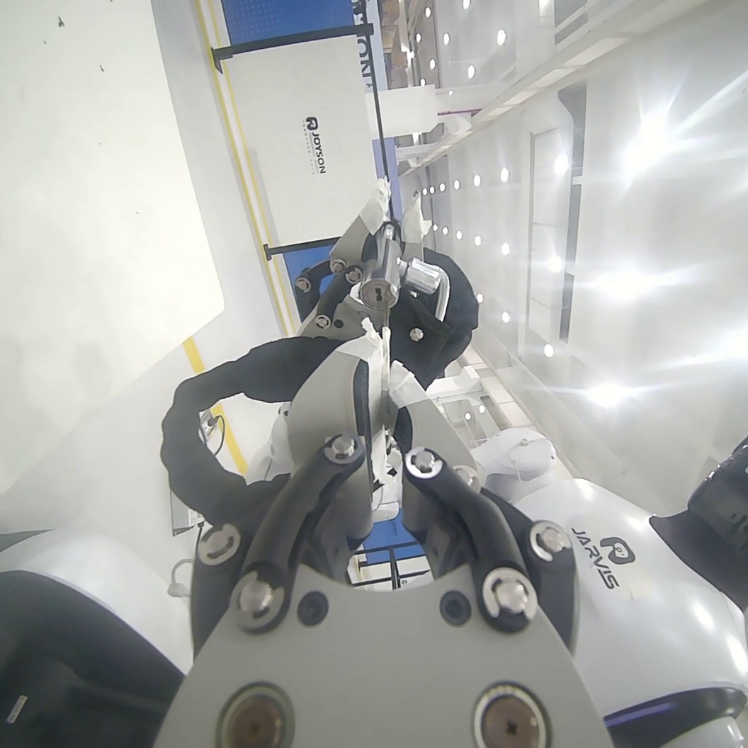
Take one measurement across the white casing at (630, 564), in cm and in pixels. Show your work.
Real size ≈ 22.3 cm
Endpoints: (601, 487), (679, 691)
Apparent size = √((679 - 601)² + (691 - 487)²) = 218 px
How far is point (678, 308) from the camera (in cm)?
335.3
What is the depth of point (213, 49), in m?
2.170
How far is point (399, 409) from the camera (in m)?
0.117
